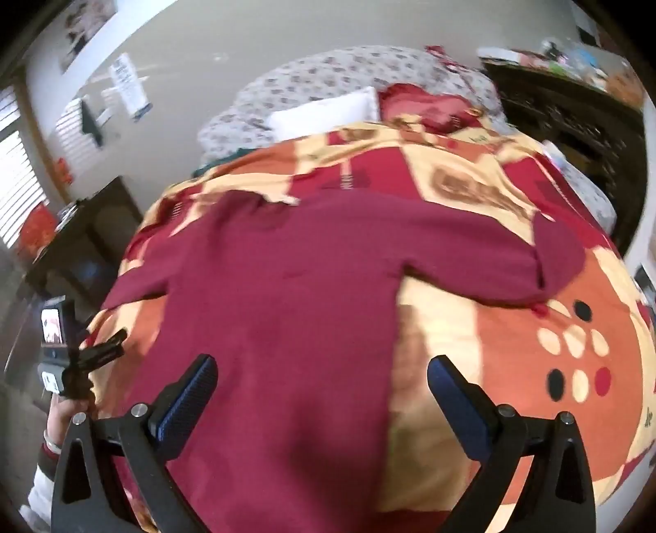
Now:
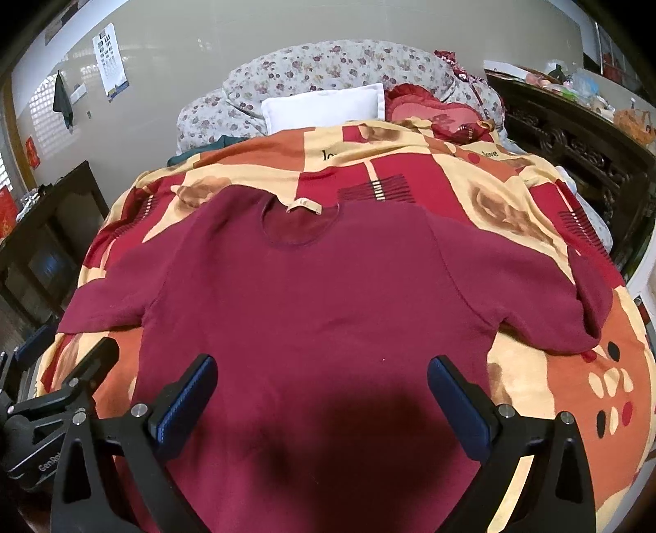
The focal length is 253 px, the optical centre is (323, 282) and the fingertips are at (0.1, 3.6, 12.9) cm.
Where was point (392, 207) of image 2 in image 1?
[348, 193]
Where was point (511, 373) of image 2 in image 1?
[427, 315]
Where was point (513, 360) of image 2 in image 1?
[431, 304]
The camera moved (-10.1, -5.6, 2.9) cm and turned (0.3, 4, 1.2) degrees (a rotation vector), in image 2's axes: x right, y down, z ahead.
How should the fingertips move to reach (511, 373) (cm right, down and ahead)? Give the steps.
Match in image 1: (427, 315)
Lens distortion: too large to triangulate
Depth ≈ 17.0 cm
Right of the camera ≈ 16.9 cm
Down from the camera ≈ 8.2 cm
From the fingertips = (right, down, depth) - fingertips = (16.9, 8.2, 17.0) - (0.1, 3.6, 12.9) = (16.8, 4.6, 4.1) cm
If I closed now, would that point be between the fingertips? no
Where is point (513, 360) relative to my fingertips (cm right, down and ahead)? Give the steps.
Match in image 1: (431, 304)
Lens distortion: too large to triangulate
Depth ≈ 17.5 cm
Right of the camera ≈ 17.4 cm
Down from the camera ≈ 7.1 cm
From the fingertips = (right, down, depth) - fingertips = (17.4, 7.1, 17.5) - (0.1, 3.6, 12.9) = (17.3, 3.5, 4.6) cm
If I closed now, would that point be between the fingertips? no
